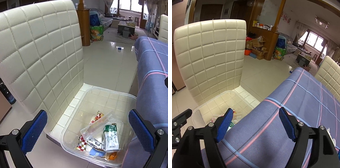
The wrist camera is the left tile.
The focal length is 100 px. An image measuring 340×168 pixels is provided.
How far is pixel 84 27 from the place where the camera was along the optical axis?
1923 millimetres

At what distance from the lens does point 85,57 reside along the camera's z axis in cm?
183.6

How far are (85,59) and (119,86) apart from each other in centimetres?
80.5

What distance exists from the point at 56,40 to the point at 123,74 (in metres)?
1.30

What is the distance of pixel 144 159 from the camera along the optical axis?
105 mm

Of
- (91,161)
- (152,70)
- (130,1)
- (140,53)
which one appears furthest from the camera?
(130,1)

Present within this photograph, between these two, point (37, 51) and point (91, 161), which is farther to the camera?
point (37, 51)

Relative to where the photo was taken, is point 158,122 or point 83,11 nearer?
point 158,122

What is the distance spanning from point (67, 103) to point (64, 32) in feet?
1.15

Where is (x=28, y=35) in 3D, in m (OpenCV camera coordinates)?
(-0.153, -0.133, 0.223)

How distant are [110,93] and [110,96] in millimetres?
16

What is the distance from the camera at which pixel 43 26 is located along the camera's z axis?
26.3cm

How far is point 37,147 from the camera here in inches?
28.21

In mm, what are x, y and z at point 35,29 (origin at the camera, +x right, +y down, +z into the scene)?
(-144, -160, 238)

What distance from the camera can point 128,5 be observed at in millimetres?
3927

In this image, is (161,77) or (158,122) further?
(161,77)

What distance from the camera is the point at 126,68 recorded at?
5.072 ft

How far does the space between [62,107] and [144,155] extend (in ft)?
1.38

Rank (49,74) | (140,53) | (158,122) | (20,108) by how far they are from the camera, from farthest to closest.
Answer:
(20,108), (140,53), (49,74), (158,122)

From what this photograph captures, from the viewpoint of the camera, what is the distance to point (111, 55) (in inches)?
73.01

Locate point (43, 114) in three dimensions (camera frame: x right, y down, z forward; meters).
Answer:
(-0.045, 0.033, 0.102)

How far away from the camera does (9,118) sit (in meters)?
0.94

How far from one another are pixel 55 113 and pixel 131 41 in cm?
294.4
